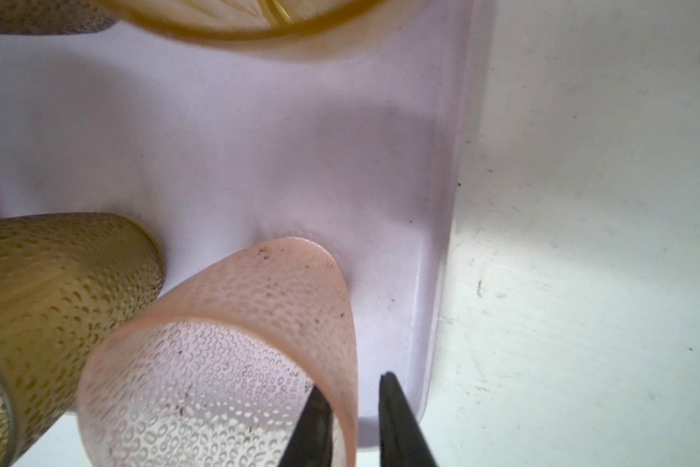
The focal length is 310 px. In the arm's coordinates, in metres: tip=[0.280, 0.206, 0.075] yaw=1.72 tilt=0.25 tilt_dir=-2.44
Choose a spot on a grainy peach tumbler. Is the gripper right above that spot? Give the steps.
Grainy peach tumbler: pixel (195, 385)
Spot straight below the gripper: (353, 388)
Error right in the picture ≈ -0.057 m
Error up in the picture ≈ -0.012 m
Picture right, in the arm's axes = (cos(yaw), sin(yaw)) = (cos(1.72), sin(1.72)) = (-0.149, 0.989)
Picture up, in the arm's axes = (-sin(yaw), cos(yaw)) = (-0.989, -0.149)
Move = error right · picture right + error up · picture up = -0.057 · (-0.149, 0.989) + (-0.012) · (-0.989, -0.149) = (0.020, -0.055) m
Target = tip + move = (0.280, 0.206) + (0.020, -0.055) = (0.300, 0.151) m
Distance to move = √(0.020² + (-0.055)²) = 0.059 m
Lined up (within 0.02 m)? 0.059 ≥ 0.02, so no
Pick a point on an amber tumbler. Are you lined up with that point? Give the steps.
Amber tumbler: pixel (24, 289)
Spot straight below the gripper: (353, 388)
Error right in the picture ≈ -0.097 m
Error up in the picture ≈ 0.028 m
Picture right, in the arm's axes = (cos(yaw), sin(yaw)) = (cos(1.72), sin(1.72)) = (-0.149, 0.989)
Picture up, in the arm's axes = (-sin(yaw), cos(yaw)) = (-0.989, -0.149)
Move = error right · picture right + error up · picture up = -0.097 · (-0.149, 0.989) + 0.028 · (-0.989, -0.149) = (-0.013, -0.100) m
Target = tip + move = (0.280, 0.206) + (-0.013, -0.100) = (0.267, 0.106) m
Distance to move = √((-0.013)² + (-0.100)²) = 0.101 m
Lined up (within 0.02 m)? 0.101 ≥ 0.02, so no
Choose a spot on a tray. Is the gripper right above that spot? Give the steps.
Tray: pixel (238, 149)
Spot straight below the gripper: (353, 388)
Error right in the picture ≈ -0.056 m
Error up in the picture ≈ 0.062 m
Picture right, in the arm's axes = (cos(yaw), sin(yaw)) = (cos(1.72), sin(1.72)) = (-0.149, 0.989)
Picture up, in the arm's axes = (-sin(yaw), cos(yaw)) = (-0.989, -0.149)
Move = error right · picture right + error up · picture up = -0.056 · (-0.149, 0.989) + 0.062 · (-0.989, -0.149) = (-0.053, -0.065) m
Target = tip + move = (0.280, 0.206) + (-0.053, -0.065) = (0.227, 0.141) m
Distance to move = √((-0.053)² + (-0.065)²) = 0.084 m
Lined up (within 0.02 m)? 0.084 ≥ 0.02, so no
